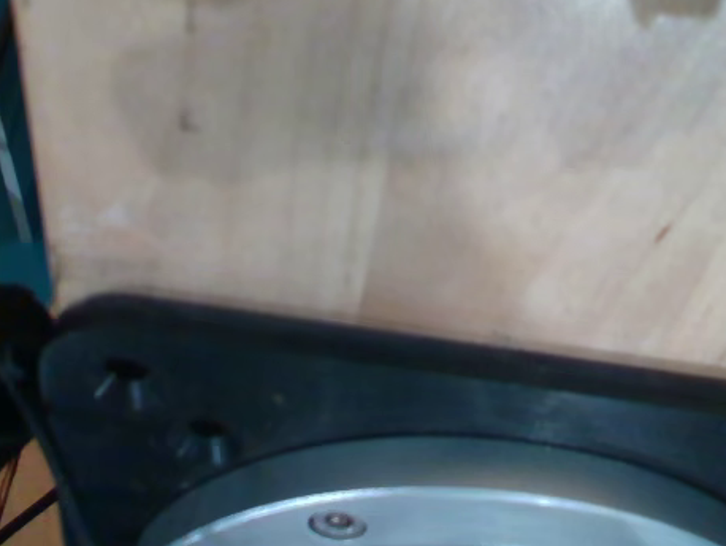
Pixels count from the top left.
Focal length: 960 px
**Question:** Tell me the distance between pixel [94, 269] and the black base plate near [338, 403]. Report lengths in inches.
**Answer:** 1.6in

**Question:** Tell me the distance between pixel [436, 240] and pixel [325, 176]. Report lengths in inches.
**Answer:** 0.7in

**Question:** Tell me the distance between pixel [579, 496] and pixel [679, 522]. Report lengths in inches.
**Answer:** 0.6in

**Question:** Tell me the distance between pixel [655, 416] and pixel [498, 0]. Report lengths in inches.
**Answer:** 2.6in

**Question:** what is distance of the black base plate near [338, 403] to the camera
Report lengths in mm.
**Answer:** 141mm

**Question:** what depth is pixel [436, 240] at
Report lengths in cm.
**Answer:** 12.6cm

